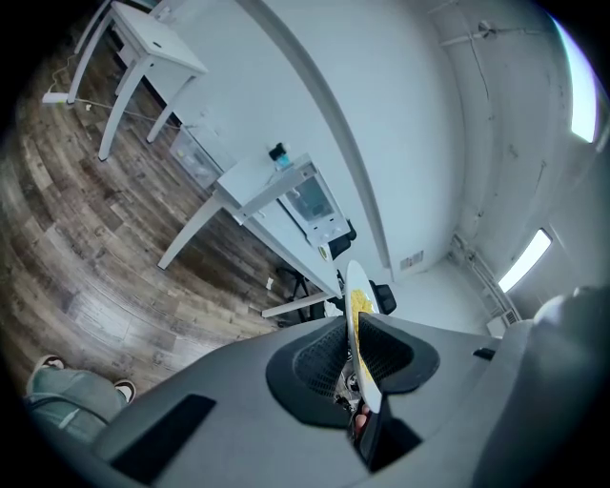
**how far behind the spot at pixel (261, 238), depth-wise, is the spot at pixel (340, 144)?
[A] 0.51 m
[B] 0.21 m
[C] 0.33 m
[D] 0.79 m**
D

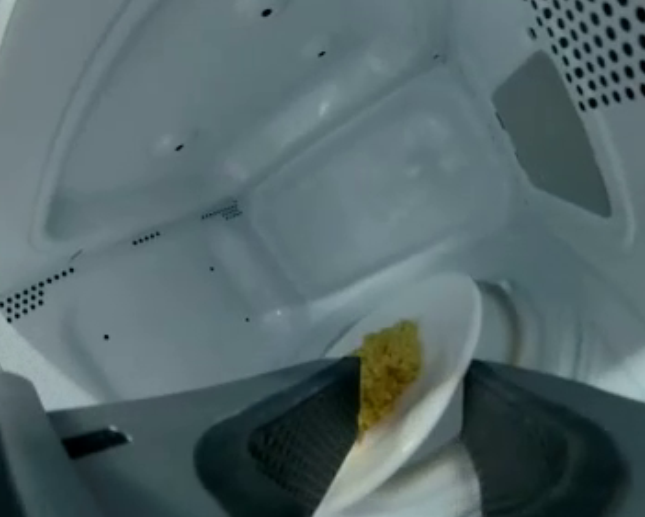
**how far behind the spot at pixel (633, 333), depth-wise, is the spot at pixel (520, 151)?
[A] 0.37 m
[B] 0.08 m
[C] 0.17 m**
B

